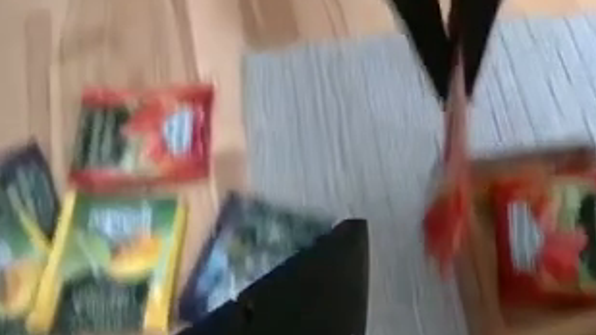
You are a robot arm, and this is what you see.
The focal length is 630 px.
> I want to know how far the point at (575, 58) is from the camera.
a. 38.8 centimetres
b. 57.2 centimetres
a. 38.8 centimetres
> What depth does the camera see the point at (539, 193) at?
a. 28.5 centimetres
b. 17.1 centimetres
c. 47.6 centimetres
a. 28.5 centimetres
> How far is the point at (334, 324) from where the picture was taken?
a. 4.4 centimetres
b. 8.2 centimetres
b. 8.2 centimetres
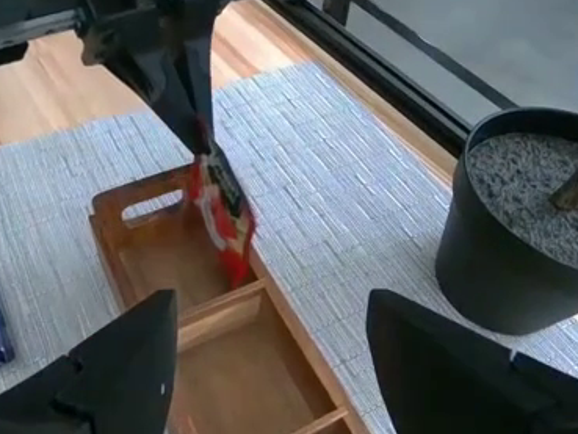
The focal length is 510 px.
> I want to know how far the point at (403, 301) is from the camera.
a. 16.2 centimetres
b. 10.0 centimetres
b. 10.0 centimetres
> What depth does the camera see the point at (265, 138) at?
a. 74.7 centimetres
b. 134.6 centimetres
c. 41.5 centimetres
c. 41.5 centimetres
> How far is the point at (243, 93) from where the picture was taken?
a. 95.0 centimetres
b. 44.7 centimetres
b. 44.7 centimetres
